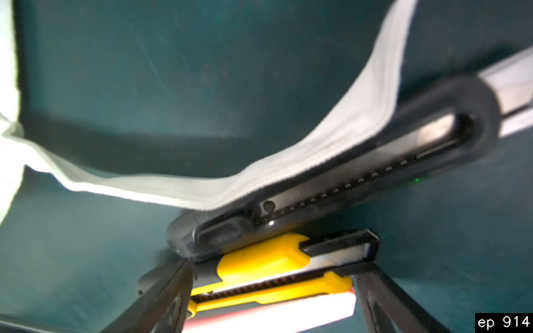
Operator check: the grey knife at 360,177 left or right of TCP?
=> right
